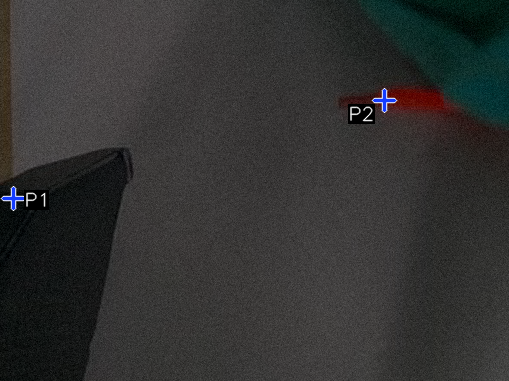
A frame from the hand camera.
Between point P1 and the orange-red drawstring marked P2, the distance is 11.3cm.
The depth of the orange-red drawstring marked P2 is 17.0cm.
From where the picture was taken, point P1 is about 7.6cm away.
